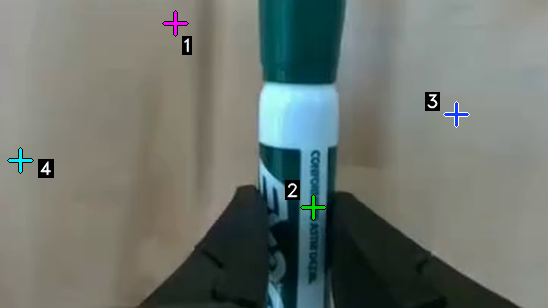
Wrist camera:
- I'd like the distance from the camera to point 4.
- Looks like 12.0 centimeters.
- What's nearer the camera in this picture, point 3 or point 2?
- Closer: point 2
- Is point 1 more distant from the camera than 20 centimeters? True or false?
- false
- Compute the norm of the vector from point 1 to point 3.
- approx 7.2 centimeters
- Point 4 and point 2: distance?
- ~7.6 centimeters
